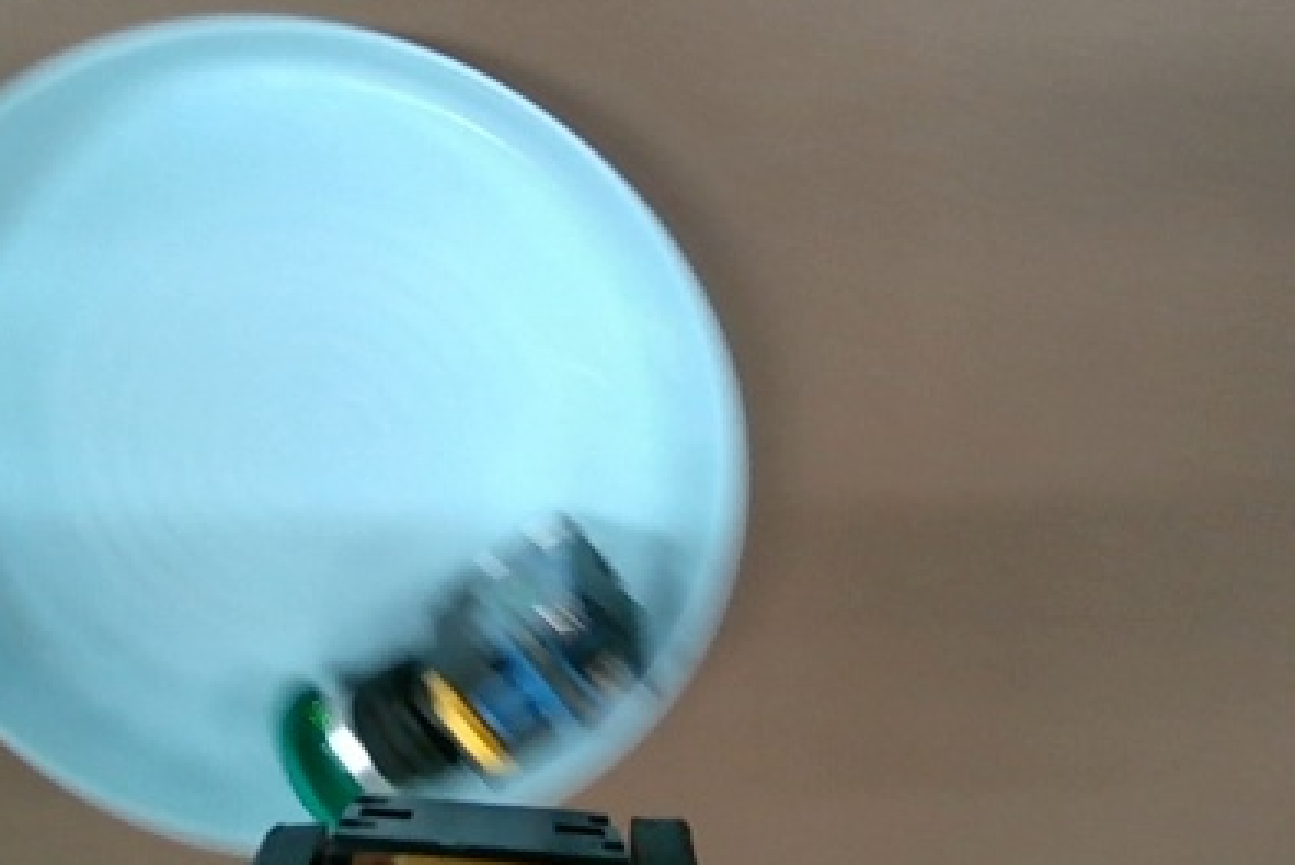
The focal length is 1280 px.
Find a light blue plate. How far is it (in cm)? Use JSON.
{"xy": [244, 317], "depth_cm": 26.8}
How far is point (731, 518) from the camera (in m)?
0.27
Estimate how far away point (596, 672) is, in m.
0.26
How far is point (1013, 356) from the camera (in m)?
0.27
